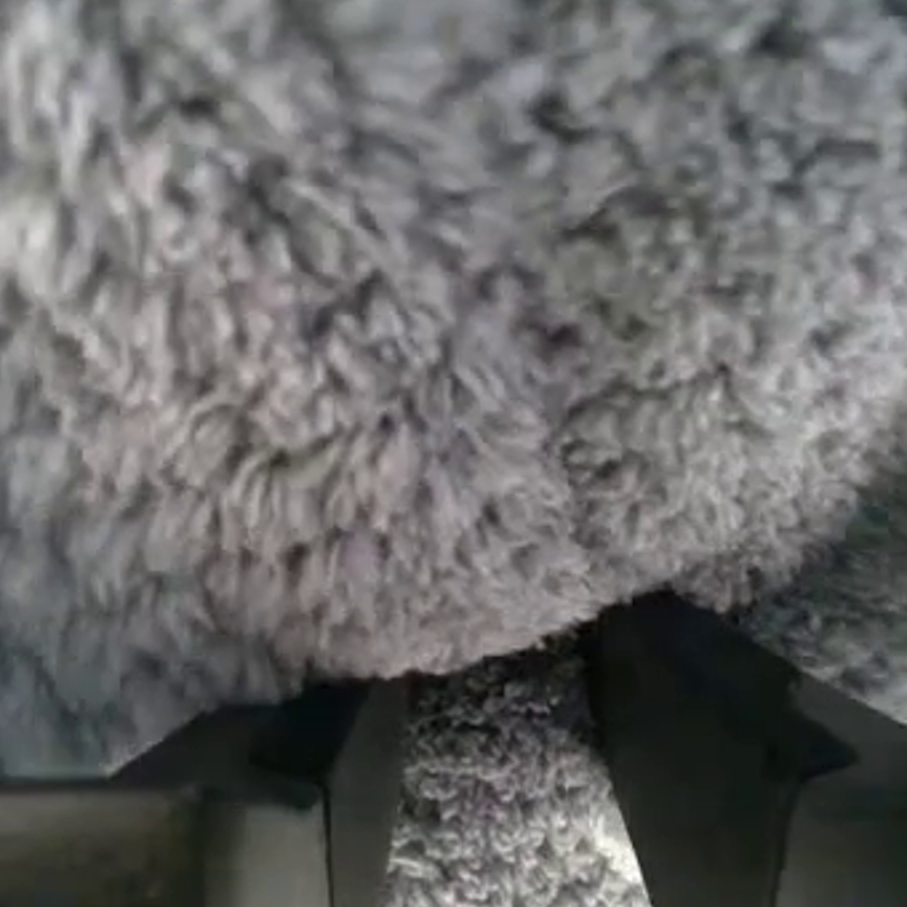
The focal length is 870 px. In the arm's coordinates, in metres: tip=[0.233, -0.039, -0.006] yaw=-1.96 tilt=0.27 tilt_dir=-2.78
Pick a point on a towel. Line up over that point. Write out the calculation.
Towel: pixel (486, 774)
Spot straight below the gripper: (506, 612)
Offset right in the picture ≈ -0.006 m
Offset up in the picture ≈ -0.006 m
Picture right, in the arm's axes = (cos(yaw), sin(yaw)) = (cos(-1.96), sin(-1.96)) = (-0.379, -0.925)
Picture up, in the arm's axes = (-sin(yaw), cos(yaw)) = (0.925, -0.379)
Move = offset right · picture right + offset up · picture up = -0.006 · (-0.379, -0.925) + (-0.006) · (0.925, -0.379) = (-0.003, 0.008) m
Goal = tip + move = (0.233, -0.039) + (-0.003, 0.008) = (0.230, -0.031) m
Distance to move = √((-0.003)² + 0.008²) = 0.009 m
Lined up already (within 0.02 m)? 0.009 < 0.02, so yes
